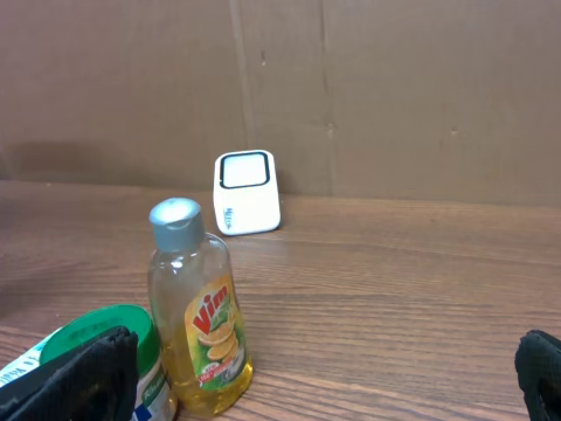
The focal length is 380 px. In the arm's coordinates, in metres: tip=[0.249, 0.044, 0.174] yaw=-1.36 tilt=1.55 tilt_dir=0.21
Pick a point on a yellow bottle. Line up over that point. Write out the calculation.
Yellow bottle: at (195, 311)
Where the gripper would land: below the image
Offset right in the image ≈ -0.096 m
Offset up in the image ≈ 0.123 m
Image right, in the arm's axes = (cos(yaw), sin(yaw)) = (cos(-1.36), sin(-1.36)) = (0.209, -0.978)
Image up, in the arm's axes = (-sin(yaw), cos(yaw)) = (0.978, 0.209)
Move = offset right · image right + offset up · image up = -0.096 · (0.209, -0.978) + 0.123 · (0.978, 0.209) = (0.100, 0.120) m
Goal = tip + move = (0.249, 0.044) + (0.100, 0.120) = (0.349, 0.164) m
Length of the move = √(0.100² + 0.120²) = 0.156 m
Already lined up (within 0.02 m)? 0.156 ≥ 0.02, so no
